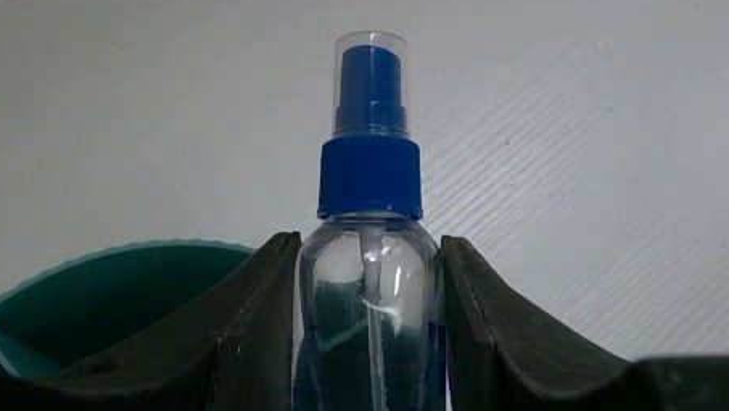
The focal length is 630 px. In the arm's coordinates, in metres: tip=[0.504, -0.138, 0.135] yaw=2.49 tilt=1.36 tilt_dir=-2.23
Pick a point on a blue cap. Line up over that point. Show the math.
Blue cap: pixel (370, 179)
Spot straight below the gripper: (374, 248)
Gap right in the image ≈ -0.001 m
Gap up in the image ≈ 0.006 m
Image right, in the arm's axes = (cos(yaw), sin(yaw)) = (cos(2.49), sin(2.49)) = (-0.795, 0.606)
Image up, in the arm's axes = (-sin(yaw), cos(yaw)) = (-0.606, -0.795)
Move = gap right × image right + gap up × image up = -0.001 × (-0.795, 0.606) + 0.006 × (-0.606, -0.795) = (-0.003, -0.005) m
Target = tip + move = (0.504, -0.138) + (-0.003, -0.005) = (0.501, -0.143) m
Distance to move = √((-0.003)² + (-0.005)²) = 0.006 m
Lined up to begin with (within 0.02 m)? 0.006 < 0.02, so yes
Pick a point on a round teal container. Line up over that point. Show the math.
Round teal container: pixel (89, 297)
Spot straight below the gripper: (374, 248)
Gap right in the image ≈ -0.078 m
Gap up in the image ≈ -0.003 m
Image right, in the arm's axes = (cos(yaw), sin(yaw)) = (cos(2.49), sin(2.49)) = (-0.795, 0.606)
Image up, in the arm's axes = (-sin(yaw), cos(yaw)) = (-0.606, -0.795)
Move = gap right × image right + gap up × image up = -0.078 × (-0.795, 0.606) + (-0.003) × (-0.606, -0.795) = (0.064, -0.045) m
Target = tip + move = (0.504, -0.138) + (0.064, -0.045) = (0.568, -0.183) m
Distance to move = √(0.064² + (-0.045)²) = 0.078 m
Lined up to begin with (within 0.02 m)? 0.078 ≥ 0.02, so no
